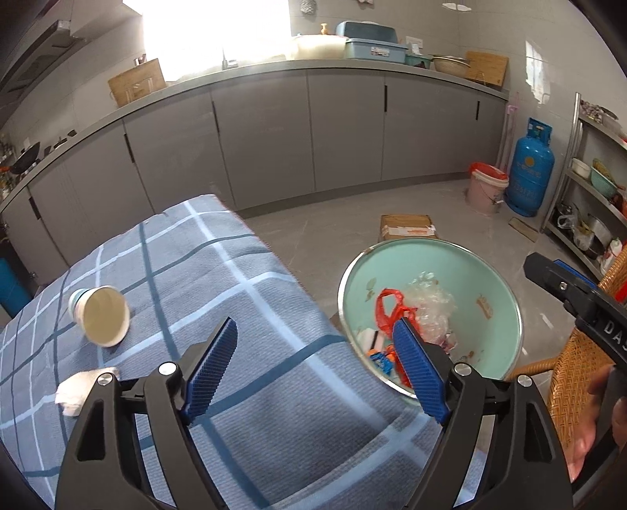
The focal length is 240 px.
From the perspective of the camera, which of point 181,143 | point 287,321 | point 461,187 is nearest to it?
point 287,321

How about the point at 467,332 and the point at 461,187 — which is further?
the point at 461,187

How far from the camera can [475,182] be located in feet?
3.749

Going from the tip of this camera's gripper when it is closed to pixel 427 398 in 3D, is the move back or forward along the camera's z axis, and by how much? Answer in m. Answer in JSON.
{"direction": "back", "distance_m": 0.062}

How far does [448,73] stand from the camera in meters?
1.033

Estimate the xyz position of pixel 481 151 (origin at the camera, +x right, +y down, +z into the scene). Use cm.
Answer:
(128.9, -82.0, 140.0)

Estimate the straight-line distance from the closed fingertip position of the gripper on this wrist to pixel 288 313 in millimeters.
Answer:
100

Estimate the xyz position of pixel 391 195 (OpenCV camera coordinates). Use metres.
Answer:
(0.463, -0.373, 1.369)

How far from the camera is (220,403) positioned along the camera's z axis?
163 mm

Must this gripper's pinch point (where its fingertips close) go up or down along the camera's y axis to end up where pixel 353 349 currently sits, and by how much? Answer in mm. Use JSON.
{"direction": "down", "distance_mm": 44}

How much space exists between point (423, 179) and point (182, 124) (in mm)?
1435

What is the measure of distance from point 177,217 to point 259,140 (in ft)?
2.532

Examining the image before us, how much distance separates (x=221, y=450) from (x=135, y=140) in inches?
46.20

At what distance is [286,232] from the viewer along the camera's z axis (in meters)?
1.164

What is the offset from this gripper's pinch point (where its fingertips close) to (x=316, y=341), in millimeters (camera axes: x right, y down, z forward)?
(2, 36, 66)

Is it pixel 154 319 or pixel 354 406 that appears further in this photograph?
pixel 154 319

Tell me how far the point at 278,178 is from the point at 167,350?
1.068 m

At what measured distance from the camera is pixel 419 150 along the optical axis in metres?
1.267

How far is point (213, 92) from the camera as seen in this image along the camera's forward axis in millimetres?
776

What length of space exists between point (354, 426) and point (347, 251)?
3.017 feet

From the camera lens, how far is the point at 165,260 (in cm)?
30.2

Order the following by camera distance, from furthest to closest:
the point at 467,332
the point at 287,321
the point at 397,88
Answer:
the point at 397,88 > the point at 467,332 > the point at 287,321

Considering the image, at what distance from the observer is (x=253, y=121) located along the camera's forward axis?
92.4cm

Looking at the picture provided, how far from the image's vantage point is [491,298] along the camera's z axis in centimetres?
25.1

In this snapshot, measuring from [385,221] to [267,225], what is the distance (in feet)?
1.971

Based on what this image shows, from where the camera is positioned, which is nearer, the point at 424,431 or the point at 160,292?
the point at 424,431

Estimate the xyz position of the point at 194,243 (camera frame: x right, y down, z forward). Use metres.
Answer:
(-0.174, -0.021, 0.321)
